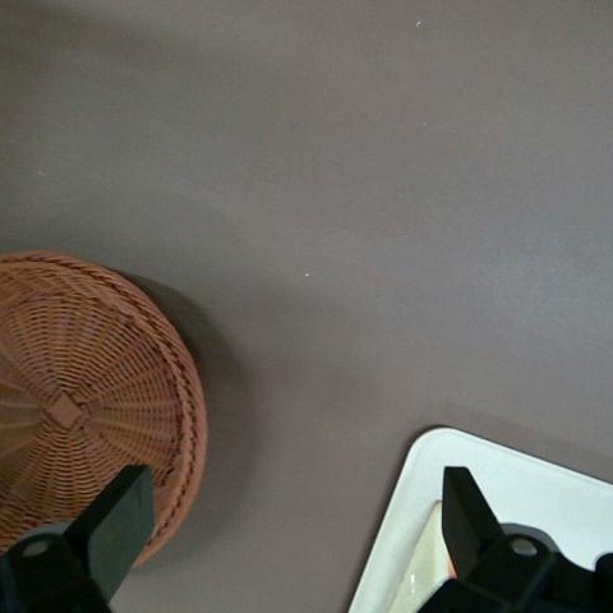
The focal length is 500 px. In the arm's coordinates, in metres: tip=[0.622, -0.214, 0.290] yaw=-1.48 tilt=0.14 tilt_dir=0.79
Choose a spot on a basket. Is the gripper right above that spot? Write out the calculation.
Basket: pixel (55, 397)
Spot straight below the gripper: (351, 353)
Offset right in the picture ≈ -0.273 m
Offset up in the picture ≈ -0.039 m
Picture right, in the arm's axes = (cos(yaw), sin(yaw)) = (cos(-1.48), sin(-1.48)) = (0.091, -0.996)
Picture up, in the arm's axes = (-sin(yaw), cos(yaw)) = (0.996, 0.091)
Move = offset right · picture right + offset up · picture up = -0.273 · (0.091, -0.996) + (-0.039) · (0.996, 0.091) = (-0.064, 0.268) m
Target = tip + move = (0.622, -0.214) + (-0.064, 0.268) = (0.558, 0.054) m
Distance to move = √((-0.064)² + 0.268²) = 0.276 m
Lined up (within 0.02 m)? 0.276 ≥ 0.02, so no
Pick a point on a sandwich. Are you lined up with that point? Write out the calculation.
Sandwich: pixel (423, 579)
Spot straight below the gripper: (351, 353)
Offset right in the picture ≈ 0.063 m
Offset up in the picture ≈ -0.211 m
Picture right, in the arm's axes = (cos(yaw), sin(yaw)) = (cos(-1.48), sin(-1.48)) = (0.091, -0.996)
Picture up, in the arm's axes = (-sin(yaw), cos(yaw)) = (0.996, 0.091)
Move = offset right · picture right + offset up · picture up = 0.063 · (0.091, -0.996) + (-0.211) · (0.996, 0.091) = (-0.204, -0.082) m
Target = tip + move = (0.622, -0.214) + (-0.204, -0.082) = (0.418, -0.296) m
Distance to move = √((-0.204)² + (-0.082)²) = 0.220 m
Lined up (within 0.02 m)? 0.220 ≥ 0.02, so no
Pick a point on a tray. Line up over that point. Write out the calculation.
Tray: pixel (565, 512)
Spot straight below the gripper: (351, 353)
Offset right in the picture ≈ 0.189 m
Offset up in the picture ≈ -0.145 m
Picture right, in the arm's axes = (cos(yaw), sin(yaw)) = (cos(-1.48), sin(-1.48)) = (0.091, -0.996)
Picture up, in the arm's axes = (-sin(yaw), cos(yaw)) = (0.996, 0.091)
Move = offset right · picture right + offset up · picture up = 0.189 · (0.091, -0.996) + (-0.145) · (0.996, 0.091) = (-0.127, -0.201) m
Target = tip + move = (0.622, -0.214) + (-0.127, -0.201) = (0.495, -0.415) m
Distance to move = √((-0.127)² + (-0.201)²) = 0.238 m
Lined up before moving (within 0.02 m)? 0.238 ≥ 0.02, so no
